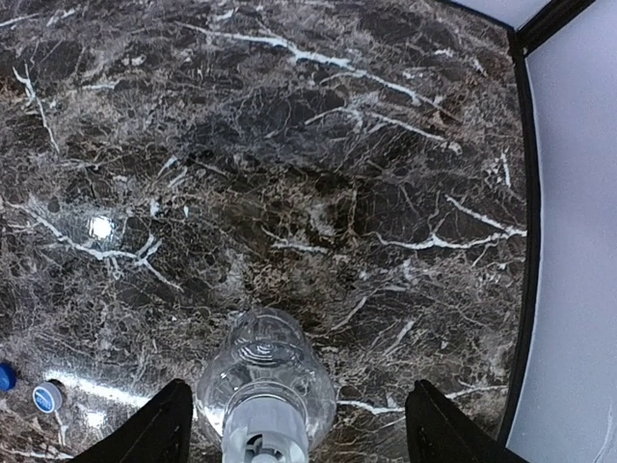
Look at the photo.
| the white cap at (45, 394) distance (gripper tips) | 0.31 m |
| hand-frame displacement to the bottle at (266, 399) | left: 0.01 m, down: 0.03 m and forward: 0.02 m |
